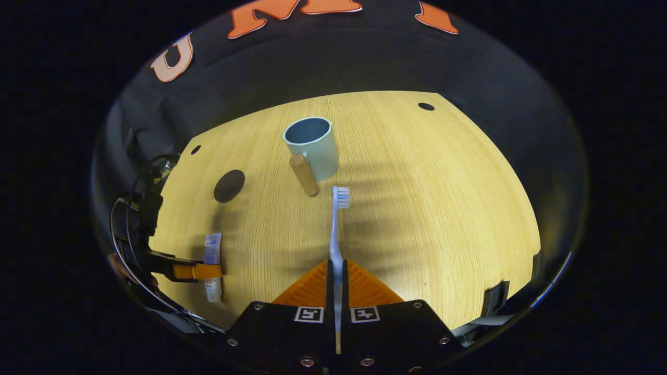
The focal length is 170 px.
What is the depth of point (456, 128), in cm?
33.5
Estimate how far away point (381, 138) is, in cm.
34.0
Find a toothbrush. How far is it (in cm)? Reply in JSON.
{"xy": [341, 191], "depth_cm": 18.2}
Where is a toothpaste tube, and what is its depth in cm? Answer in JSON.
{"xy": [214, 238], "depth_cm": 25.0}
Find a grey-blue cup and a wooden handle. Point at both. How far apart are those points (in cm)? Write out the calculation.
Grey-blue cup: at (309, 133), depth ≈ 28.2 cm
Wooden handle: at (297, 160), depth ≈ 21.5 cm
Gap in the image plane ≈ 7.2 cm
Depth gap = 28.2 − 21.5 = 6.7 cm
Total distance = √(gap in the image plane² + depth gap²) = √(7.2² + 6.7²) = 9.8 cm
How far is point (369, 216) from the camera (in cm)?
24.6
